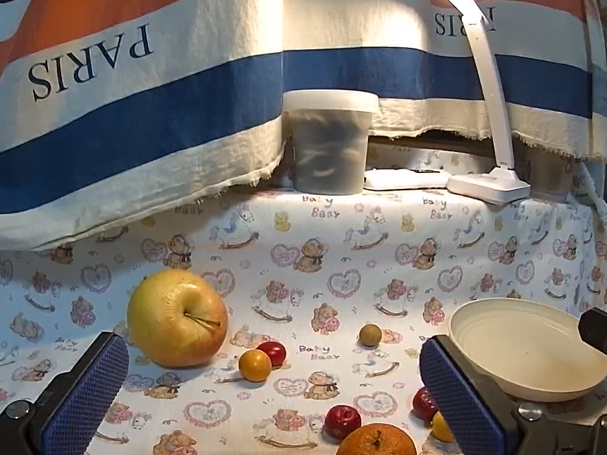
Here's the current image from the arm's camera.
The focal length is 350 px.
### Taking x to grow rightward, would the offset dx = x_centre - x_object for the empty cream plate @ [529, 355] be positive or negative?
Negative

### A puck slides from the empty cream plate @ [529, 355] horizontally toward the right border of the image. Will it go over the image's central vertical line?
No

